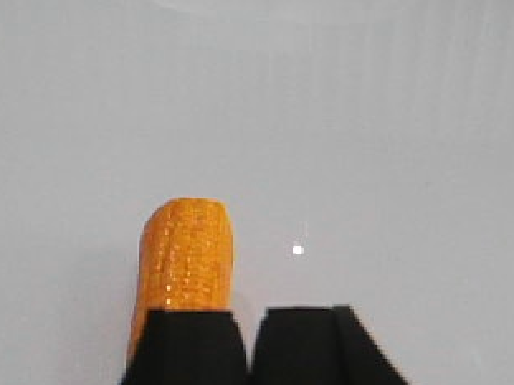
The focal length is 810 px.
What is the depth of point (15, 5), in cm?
75.4
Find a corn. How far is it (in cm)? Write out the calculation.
Location: (185, 258)
Endpoints: (139, 276), (232, 285)
Apparent size = √((232 - 139)² + (285 - 276)²) = 93 px
Actual size ≈ 4.0 cm
Distance from the camera = focal length · actual size / apparent size = 810 · 4.0 / 93 = 34.8 cm
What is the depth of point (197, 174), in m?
0.493
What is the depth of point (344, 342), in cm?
10.8
